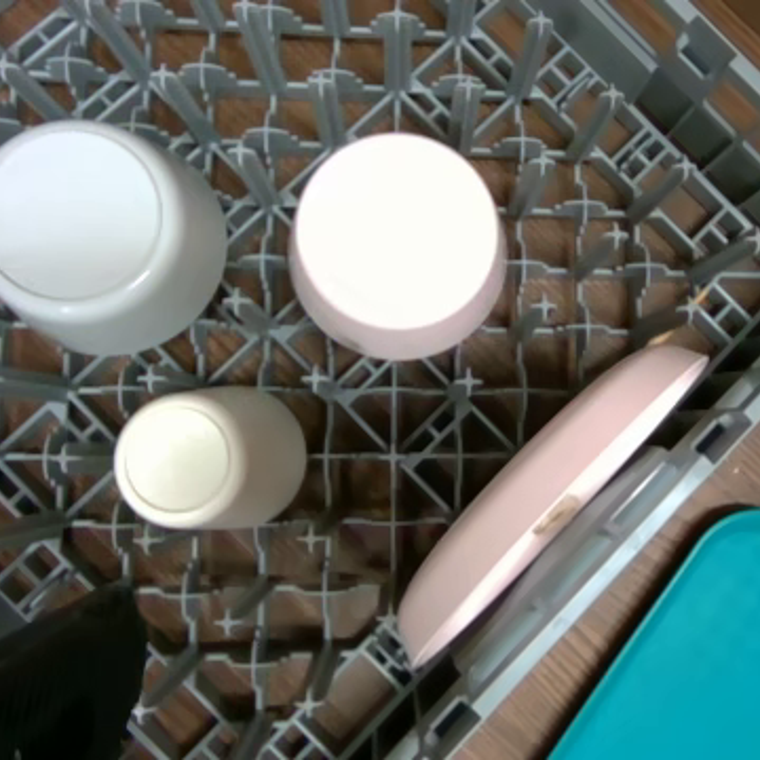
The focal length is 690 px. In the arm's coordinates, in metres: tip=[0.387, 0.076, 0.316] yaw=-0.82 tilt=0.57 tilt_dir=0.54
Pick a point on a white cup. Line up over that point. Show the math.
White cup: at (96, 218)
Spot straight below the gripper: (403, 491)
Error right in the picture ≈ -0.146 m
Error up in the picture ≈ 0.129 m
Picture right, in the arm's axes = (cos(yaw), sin(yaw)) = (cos(-0.82), sin(-0.82)) = (0.682, -0.731)
Picture up, in the arm's axes = (-sin(yaw), cos(yaw)) = (0.731, 0.682)
Move = error right × picture right + error up × picture up = -0.146 × (0.682, -0.731) + 0.129 × (0.731, 0.682) = (-0.005, 0.195) m
Target = tip + move = (0.387, 0.076) + (-0.005, 0.195) = (0.382, 0.271) m
Distance to move = √((-0.005)² + 0.195²) = 0.195 m
Lined up before moving (within 0.02 m)? 0.195 ≥ 0.02, so no
